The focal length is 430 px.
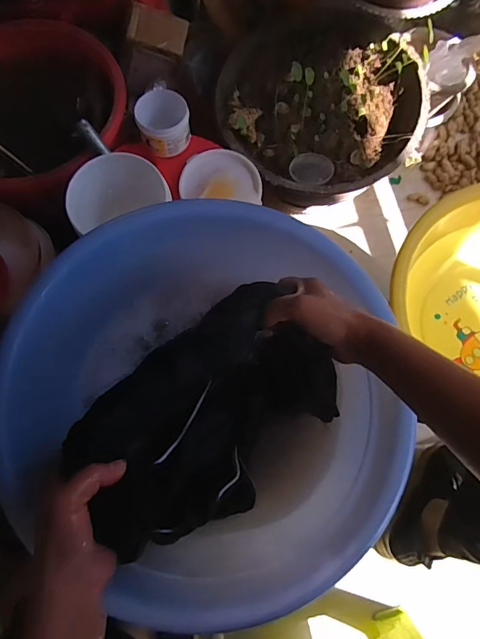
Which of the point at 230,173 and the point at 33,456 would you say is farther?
the point at 230,173

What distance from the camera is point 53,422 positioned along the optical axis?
0.486 m

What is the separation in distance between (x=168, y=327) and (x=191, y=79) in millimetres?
487

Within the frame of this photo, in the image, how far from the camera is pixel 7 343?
0.434 meters

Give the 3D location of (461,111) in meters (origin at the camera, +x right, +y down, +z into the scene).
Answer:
(0.482, -0.452, 0.941)

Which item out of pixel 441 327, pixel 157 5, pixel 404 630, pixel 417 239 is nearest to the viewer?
pixel 417 239

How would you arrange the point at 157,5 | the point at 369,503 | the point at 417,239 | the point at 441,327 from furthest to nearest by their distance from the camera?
the point at 157,5, the point at 441,327, the point at 417,239, the point at 369,503

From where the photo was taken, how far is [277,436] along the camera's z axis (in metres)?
0.518

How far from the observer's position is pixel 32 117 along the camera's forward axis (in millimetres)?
681

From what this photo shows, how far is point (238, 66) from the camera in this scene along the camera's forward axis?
0.737m

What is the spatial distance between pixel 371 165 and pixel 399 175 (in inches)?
8.91

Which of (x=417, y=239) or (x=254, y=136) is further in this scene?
(x=254, y=136)

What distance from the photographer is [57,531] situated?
30.1cm

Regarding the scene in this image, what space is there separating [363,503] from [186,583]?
18.8 centimetres

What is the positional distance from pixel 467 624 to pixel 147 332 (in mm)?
710

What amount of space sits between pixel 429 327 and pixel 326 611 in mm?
517

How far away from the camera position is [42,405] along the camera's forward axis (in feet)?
1.545

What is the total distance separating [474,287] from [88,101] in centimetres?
64.4

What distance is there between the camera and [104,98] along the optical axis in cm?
66.4

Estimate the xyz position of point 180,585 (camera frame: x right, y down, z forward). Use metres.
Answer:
(-0.057, 0.257, 0.418)

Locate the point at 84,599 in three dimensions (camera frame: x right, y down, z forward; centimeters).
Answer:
(-10.8, 19.5, 30.1)

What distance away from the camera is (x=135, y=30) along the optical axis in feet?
2.463

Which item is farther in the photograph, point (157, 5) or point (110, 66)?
point (157, 5)
